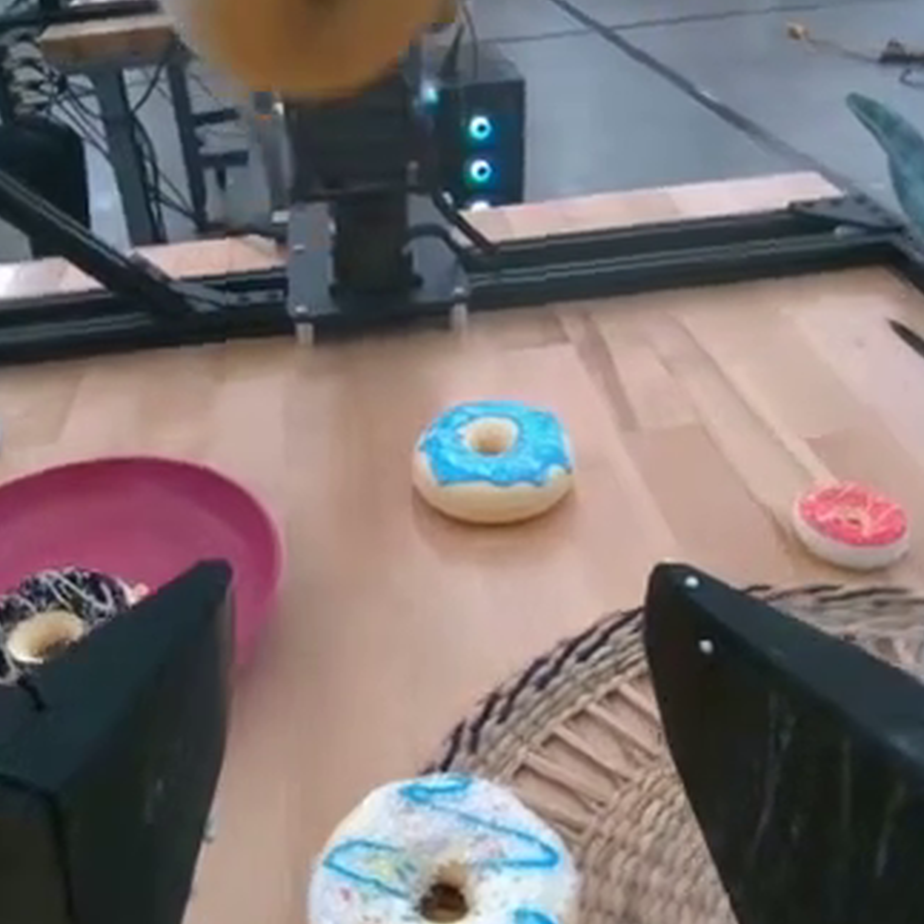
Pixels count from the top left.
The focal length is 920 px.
Query: Were both items moved onto the same ray from the camera without changing their distances, which would be the occluded one, the light-blue iced donut near (493, 462) or the cream-white donut near (433, 871)?
Result: the light-blue iced donut
Query: Flicking between left and right images of a stereo camera here, which would appear to jump more: the cream-white donut near (433, 871) or the light-blue iced donut near (493, 462)?
Result: the cream-white donut
